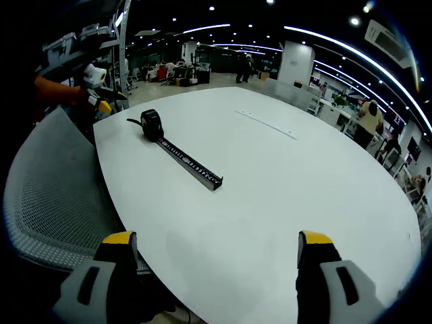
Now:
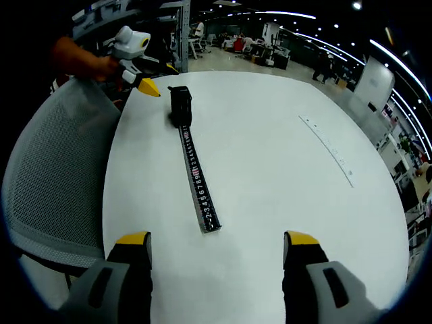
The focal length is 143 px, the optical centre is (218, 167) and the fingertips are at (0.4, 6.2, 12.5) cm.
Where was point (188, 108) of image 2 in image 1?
[160, 125]
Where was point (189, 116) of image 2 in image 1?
[161, 131]
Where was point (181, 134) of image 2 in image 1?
[160, 145]
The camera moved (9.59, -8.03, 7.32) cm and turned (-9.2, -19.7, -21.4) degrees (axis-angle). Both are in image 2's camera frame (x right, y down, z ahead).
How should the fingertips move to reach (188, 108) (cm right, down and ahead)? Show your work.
Match in image 1: (160, 125)
Lens distortion: small
Corrected for the turn = (160, 125) rotated by (9.2, 19.7, 21.4) degrees = (232, 92)
Disparity in x = 232 - 188 = 44 px
Pixels from centre = 232 - 218 = 14 px
Depth = (focal length · move right - pixels from centre · move ahead) / disparity = (143 · 9.59 - 14 · 7.32) / 44 = (1371.37 - 102.48) / 44 = 1268.89 / 44 = 28.8 cm
Right of the camera ≈ -6.5 cm
Down from the camera ≈ -12.9 cm
From the fingertips = (right, down, depth) - fingertips = (-6.5, -12.9, 28.8) - (0.4, 6.2, 12.5) = (-6.9, -19.1, 16.3) cm
Between the fingers? no
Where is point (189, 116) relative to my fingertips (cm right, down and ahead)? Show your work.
Match in image 1: (161, 131)
Lens distortion: small
Corrected for the turn = (161, 131) rotated by (9.2, 19.7, 21.4) degrees = (231, 99)
Disparity in x = 231 - 189 = 42 px
Pixels from centre = 231 - 218 = 13 px
Depth = (focal length · move right - pixels from centre · move ahead) / disparity = (143 · 9.59 - 13 · 7.32) / 42 = (1371.37 - 95.16) / 42 = 1276.21 / 42 = 30.4 cm
Right of the camera ≈ -6.5 cm
Down from the camera ≈ -11.6 cm
From the fingertips = (right, down, depth) - fingertips = (-6.5, -11.6, 30.4) - (0.4, 6.2, 12.5) = (-6.9, -17.8, 17.9) cm
Between the fingers? no
